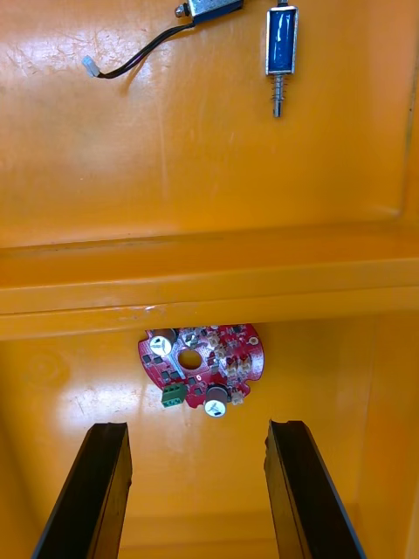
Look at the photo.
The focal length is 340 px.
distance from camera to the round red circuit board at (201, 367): 253 mm
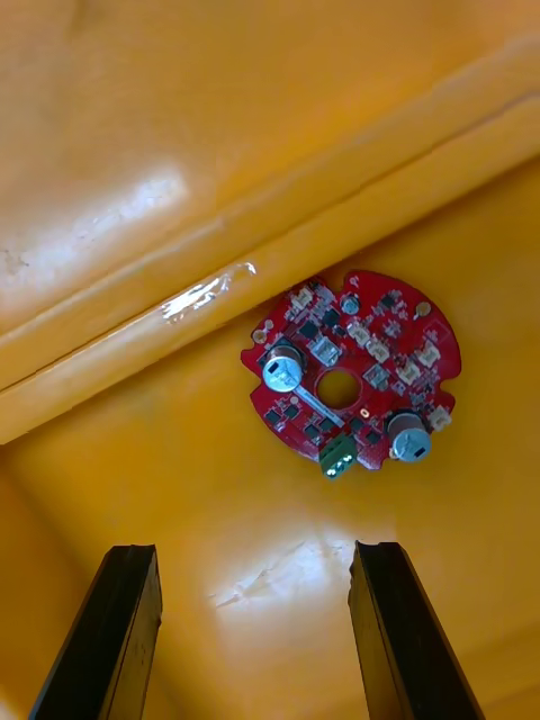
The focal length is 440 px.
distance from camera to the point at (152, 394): 205 mm
